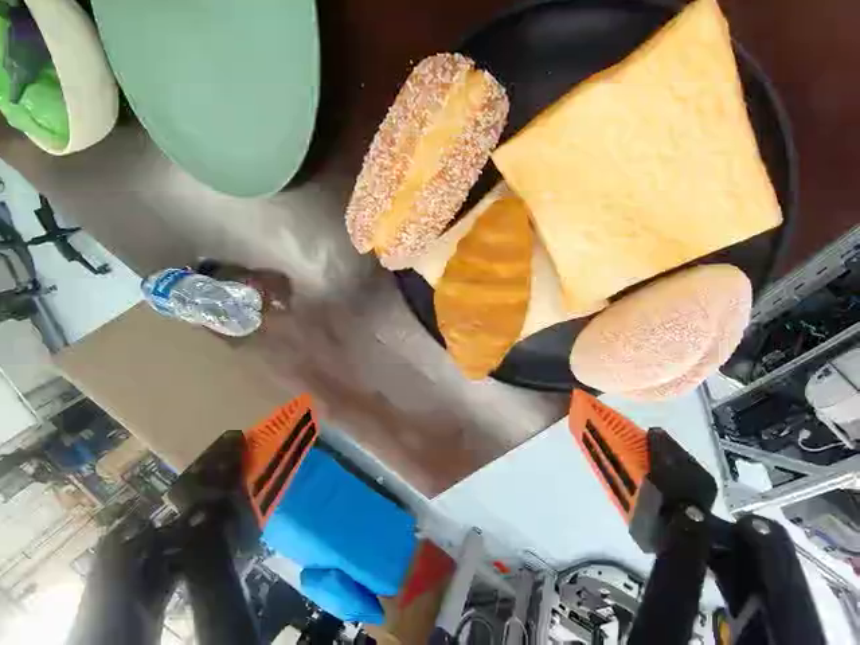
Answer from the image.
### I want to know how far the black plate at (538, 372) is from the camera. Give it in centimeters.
Approx. 27.8 cm

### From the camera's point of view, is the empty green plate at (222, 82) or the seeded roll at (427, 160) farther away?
The empty green plate

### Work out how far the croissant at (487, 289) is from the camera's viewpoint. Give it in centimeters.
Approx. 20.1 cm

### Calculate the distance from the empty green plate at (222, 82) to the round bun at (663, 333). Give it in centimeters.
Approx. 37.9 cm

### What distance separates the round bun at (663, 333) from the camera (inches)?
Approx. 6.8 in

